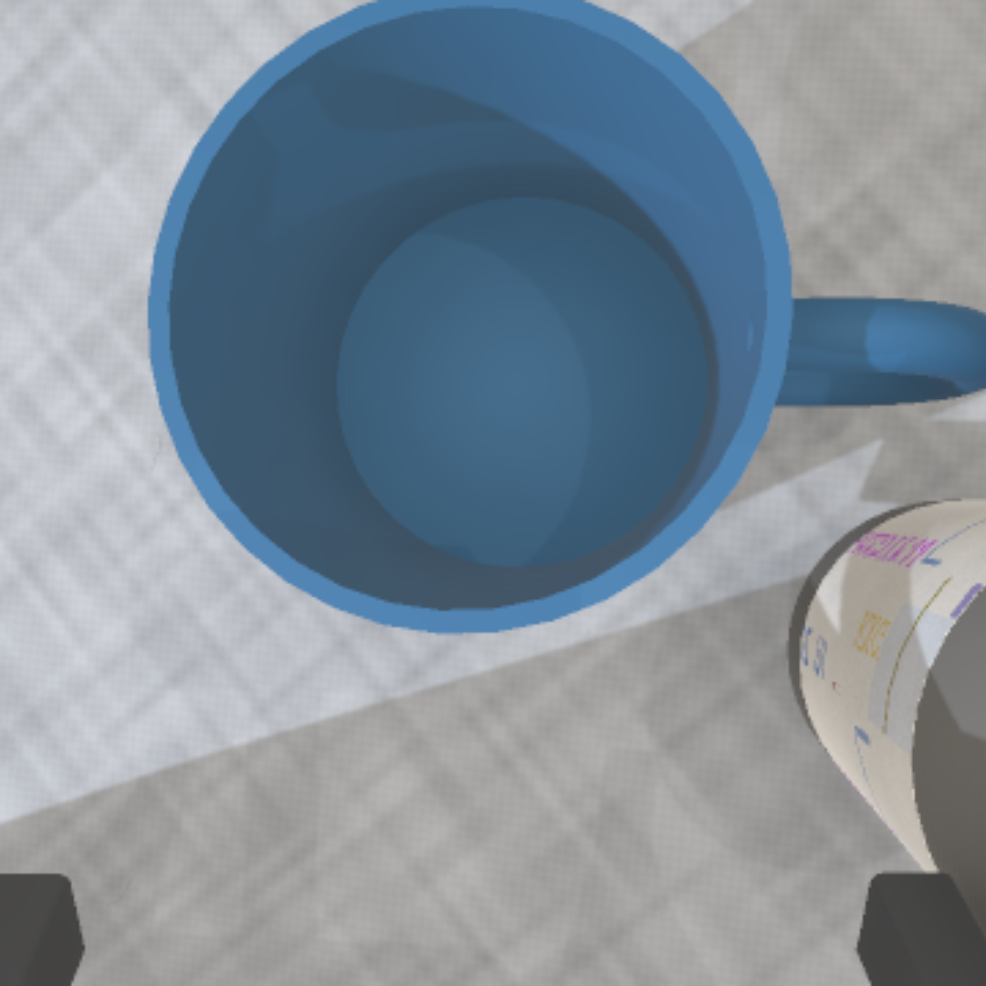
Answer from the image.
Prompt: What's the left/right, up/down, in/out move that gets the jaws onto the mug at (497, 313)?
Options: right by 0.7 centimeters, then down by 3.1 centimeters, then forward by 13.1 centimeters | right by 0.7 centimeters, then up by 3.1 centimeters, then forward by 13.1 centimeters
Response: right by 0.7 centimeters, then up by 3.1 centimeters, then forward by 13.1 centimeters

